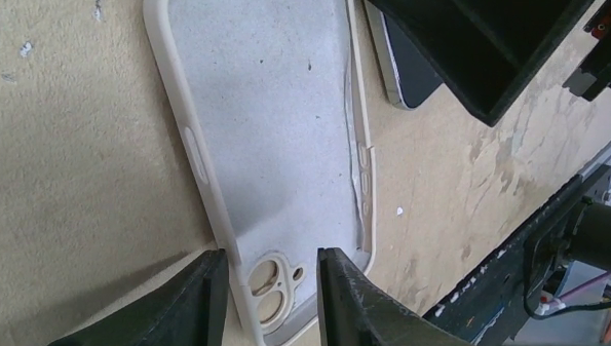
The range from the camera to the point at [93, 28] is 11.5 centimeters.
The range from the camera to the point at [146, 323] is 8.4 centimeters.
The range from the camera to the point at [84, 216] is 12.6 centimeters.
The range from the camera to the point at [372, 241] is 22.5 centimeters.
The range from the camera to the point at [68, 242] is 12.5 centimeters.
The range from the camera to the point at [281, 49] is 15.8 centimeters.
